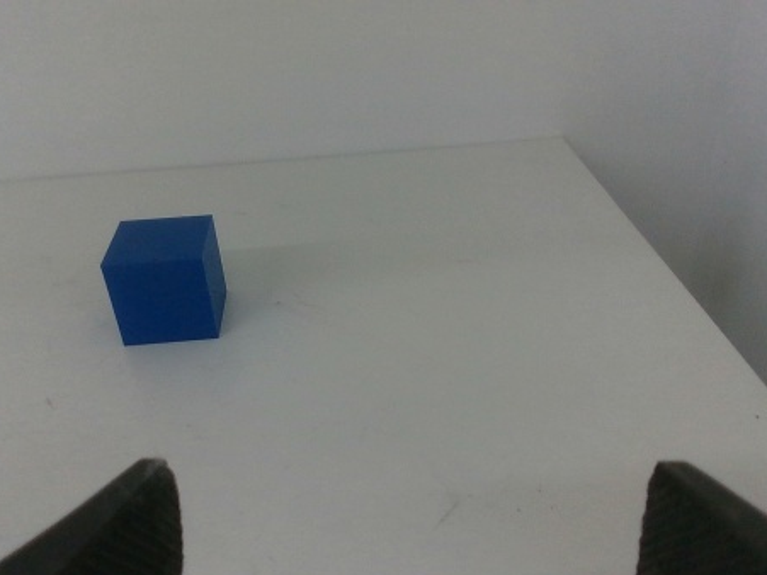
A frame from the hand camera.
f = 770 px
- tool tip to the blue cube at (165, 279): 0.297 meters.
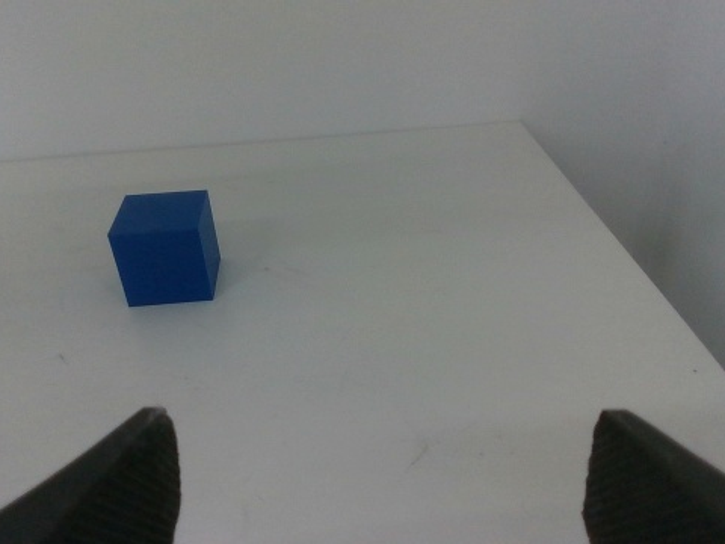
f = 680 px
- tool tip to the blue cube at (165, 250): 0.298 meters.
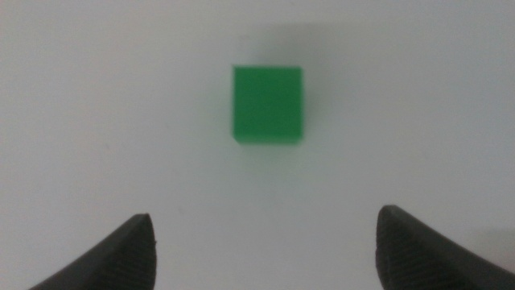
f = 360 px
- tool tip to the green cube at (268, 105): 0.147 meters.
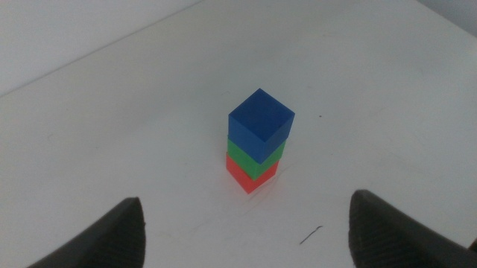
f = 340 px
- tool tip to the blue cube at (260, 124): 0.228 meters.
